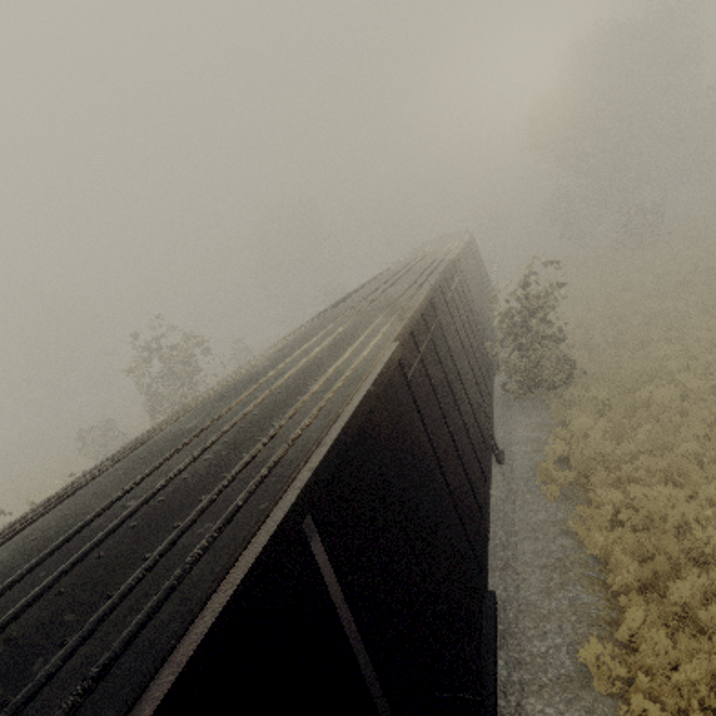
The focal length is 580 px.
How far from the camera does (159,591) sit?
2.88 m

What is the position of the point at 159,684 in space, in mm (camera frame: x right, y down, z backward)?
(-791, 1272, -2318)

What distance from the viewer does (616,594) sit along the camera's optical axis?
998 cm

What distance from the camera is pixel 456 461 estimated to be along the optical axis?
9100mm

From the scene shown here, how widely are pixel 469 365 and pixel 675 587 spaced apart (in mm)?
5782

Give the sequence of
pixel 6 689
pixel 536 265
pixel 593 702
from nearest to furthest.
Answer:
1. pixel 6 689
2. pixel 593 702
3. pixel 536 265

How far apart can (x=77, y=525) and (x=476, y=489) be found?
7.17 metres

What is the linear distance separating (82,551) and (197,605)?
1095 millimetres

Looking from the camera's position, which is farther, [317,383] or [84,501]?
[317,383]

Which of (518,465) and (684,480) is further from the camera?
(518,465)

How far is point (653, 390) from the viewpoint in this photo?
54.6 feet

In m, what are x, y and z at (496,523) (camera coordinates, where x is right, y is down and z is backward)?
(2.65, 3.22, -12.18)

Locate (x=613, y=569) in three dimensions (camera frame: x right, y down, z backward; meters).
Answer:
(4.18, 3.48, -10.57)

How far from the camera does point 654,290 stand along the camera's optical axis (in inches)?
1067

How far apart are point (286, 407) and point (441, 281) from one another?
8583mm

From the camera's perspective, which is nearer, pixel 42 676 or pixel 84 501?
pixel 42 676

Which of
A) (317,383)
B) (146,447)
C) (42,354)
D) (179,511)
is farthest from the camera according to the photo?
(42,354)

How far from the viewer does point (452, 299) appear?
47.7ft
